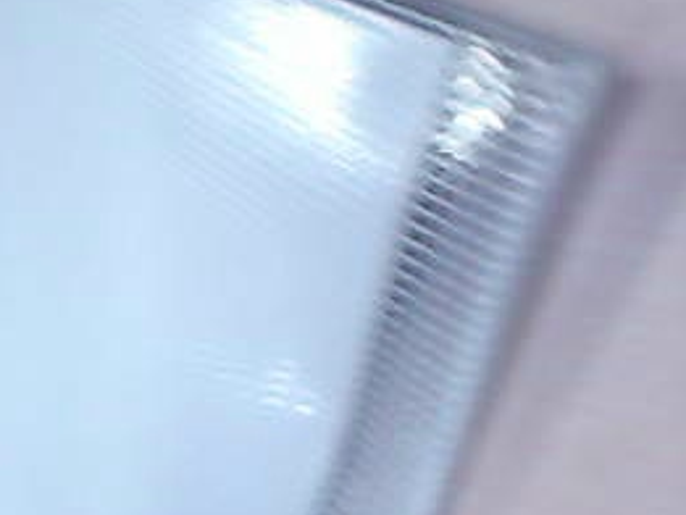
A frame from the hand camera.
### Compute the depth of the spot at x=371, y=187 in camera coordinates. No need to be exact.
22 centimeters

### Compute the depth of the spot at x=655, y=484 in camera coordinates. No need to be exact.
18 centimeters

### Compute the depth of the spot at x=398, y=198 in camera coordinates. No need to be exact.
22 centimeters

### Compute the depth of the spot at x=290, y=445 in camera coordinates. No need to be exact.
23 centimeters

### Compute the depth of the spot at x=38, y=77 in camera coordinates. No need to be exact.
32 centimeters

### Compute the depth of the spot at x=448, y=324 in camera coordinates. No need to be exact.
21 centimeters

